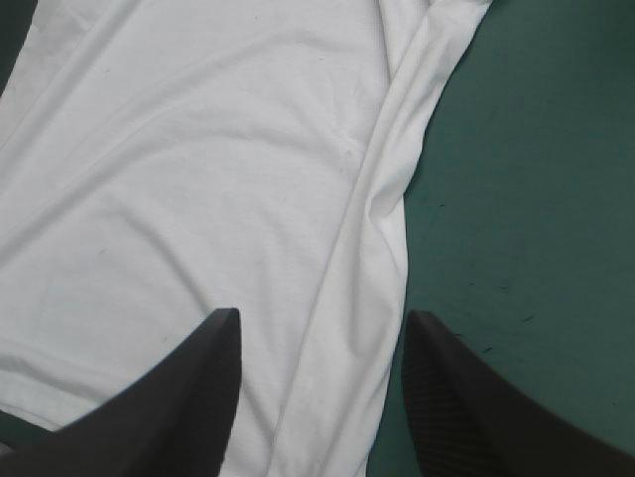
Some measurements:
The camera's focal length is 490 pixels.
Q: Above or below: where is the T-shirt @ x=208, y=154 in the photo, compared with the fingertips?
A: The T-shirt @ x=208, y=154 appears above the fingertips in the photo.
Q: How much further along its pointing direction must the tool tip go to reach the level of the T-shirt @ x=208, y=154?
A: Roughly 0.286 m ahead of the tips.
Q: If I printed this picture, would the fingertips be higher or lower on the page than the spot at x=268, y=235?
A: In the picture, the fingertips appear lower than the spot at x=268, y=235.
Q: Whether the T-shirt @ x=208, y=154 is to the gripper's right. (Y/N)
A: N.
